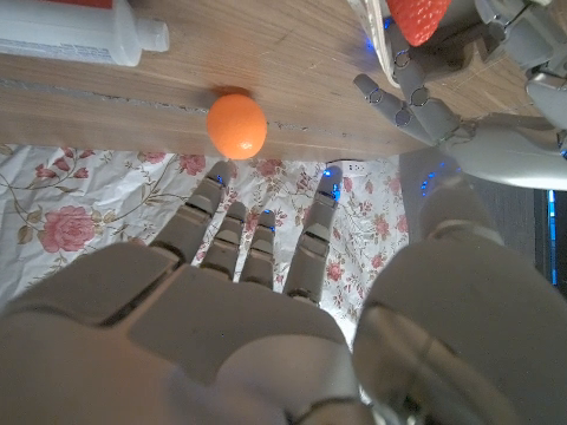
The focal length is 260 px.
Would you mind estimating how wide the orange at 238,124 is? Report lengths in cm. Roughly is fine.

7 centimetres

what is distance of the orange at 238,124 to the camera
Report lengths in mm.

303 millimetres

